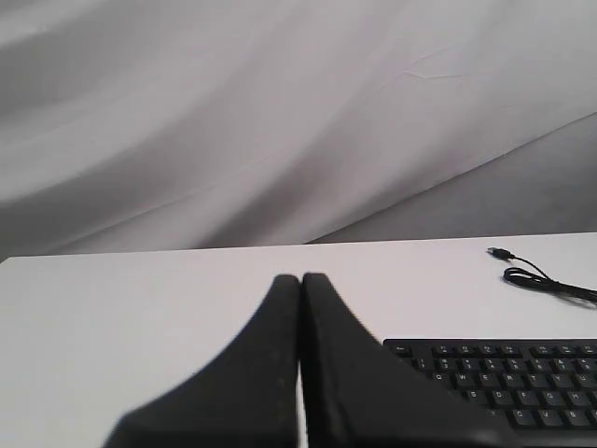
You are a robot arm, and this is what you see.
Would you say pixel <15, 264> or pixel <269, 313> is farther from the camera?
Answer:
pixel <15, 264>
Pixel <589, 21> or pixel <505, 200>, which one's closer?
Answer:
pixel <589, 21>
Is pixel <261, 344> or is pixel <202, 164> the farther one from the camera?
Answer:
pixel <202, 164>
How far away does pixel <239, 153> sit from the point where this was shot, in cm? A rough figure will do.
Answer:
70
